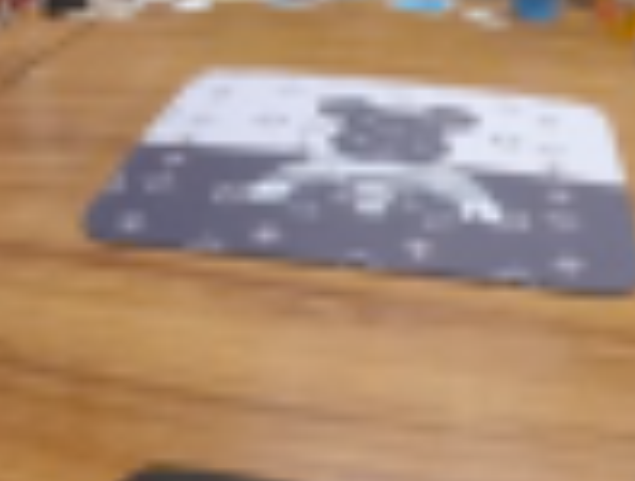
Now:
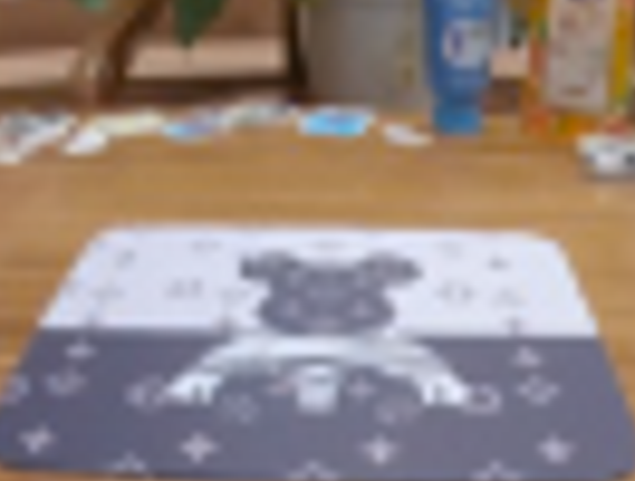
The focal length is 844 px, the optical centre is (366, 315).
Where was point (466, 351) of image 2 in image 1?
[506, 184]
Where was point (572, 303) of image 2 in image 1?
[608, 158]
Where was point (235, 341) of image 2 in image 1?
[308, 161]
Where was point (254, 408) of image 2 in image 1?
[317, 210]
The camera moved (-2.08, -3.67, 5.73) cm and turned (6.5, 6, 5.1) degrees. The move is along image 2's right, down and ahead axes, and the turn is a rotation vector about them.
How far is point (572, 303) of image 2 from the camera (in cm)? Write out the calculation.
In image 1: (608, 158)
Lens distortion: too large to triangulate
Depth ≈ 39.9 cm
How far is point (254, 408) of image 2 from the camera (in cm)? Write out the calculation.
In image 1: (317, 210)
Lens distortion: small
Without the rotation = (317, 210) rotated by (-6.5, -6, -5.1) degrees = (223, 314)
Shift in y = 314 - 408 = -94 px
Pixels from centre = 314 - 315 = -1 px
Depth = (focal length · move down - pixels from centre · move ahead) / shift = (844 · (-3.67) - (-1) · 5.73) / (-94) = (-3097.48 - (-5.73)) / (-94) = -3091.75 / (-94) = 32.9 cm
